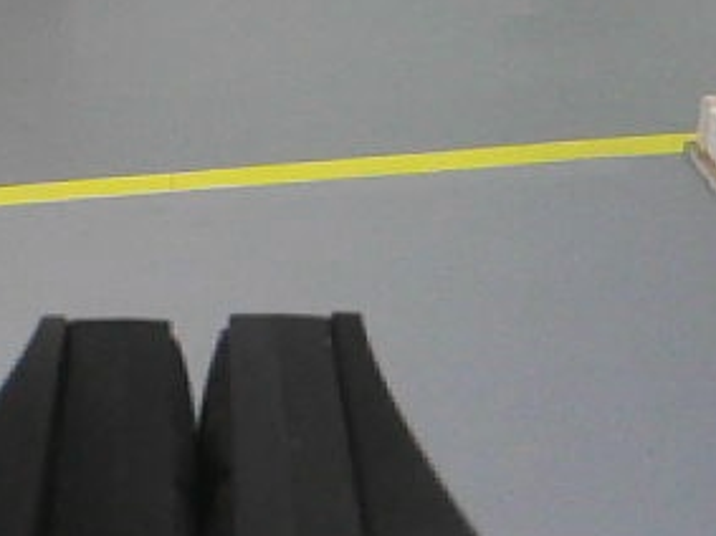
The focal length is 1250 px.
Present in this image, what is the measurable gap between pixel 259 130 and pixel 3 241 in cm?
44.2

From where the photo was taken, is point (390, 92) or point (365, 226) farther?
point (390, 92)

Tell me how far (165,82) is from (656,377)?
96.2cm

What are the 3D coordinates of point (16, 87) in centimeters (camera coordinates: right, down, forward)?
(-56.8, -29.6, 202.2)

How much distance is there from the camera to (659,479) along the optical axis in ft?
4.299

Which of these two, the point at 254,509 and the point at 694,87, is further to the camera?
the point at 694,87

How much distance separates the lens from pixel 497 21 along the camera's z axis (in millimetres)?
2185

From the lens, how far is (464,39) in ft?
7.020

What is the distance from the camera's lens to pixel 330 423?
11.3cm

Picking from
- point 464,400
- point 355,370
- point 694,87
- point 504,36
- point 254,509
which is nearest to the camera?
point 254,509

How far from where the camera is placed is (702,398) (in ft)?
4.605

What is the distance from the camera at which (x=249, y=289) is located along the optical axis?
5.118 ft

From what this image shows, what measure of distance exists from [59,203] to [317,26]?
675 mm

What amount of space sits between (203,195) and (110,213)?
0.435 feet

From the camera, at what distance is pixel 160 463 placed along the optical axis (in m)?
0.108

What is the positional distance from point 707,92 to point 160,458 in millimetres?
1956

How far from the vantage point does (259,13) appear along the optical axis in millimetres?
2242

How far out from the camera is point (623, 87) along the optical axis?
6.487ft

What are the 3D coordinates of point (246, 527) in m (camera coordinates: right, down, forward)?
(-0.009, 0.020, 0.100)

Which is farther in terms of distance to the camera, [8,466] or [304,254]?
[304,254]

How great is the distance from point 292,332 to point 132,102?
1894 mm

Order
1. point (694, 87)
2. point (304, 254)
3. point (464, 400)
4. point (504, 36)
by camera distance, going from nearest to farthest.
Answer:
point (464, 400) < point (304, 254) < point (694, 87) < point (504, 36)

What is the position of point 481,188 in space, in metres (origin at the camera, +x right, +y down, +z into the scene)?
(0.168, -0.110, 1.744)
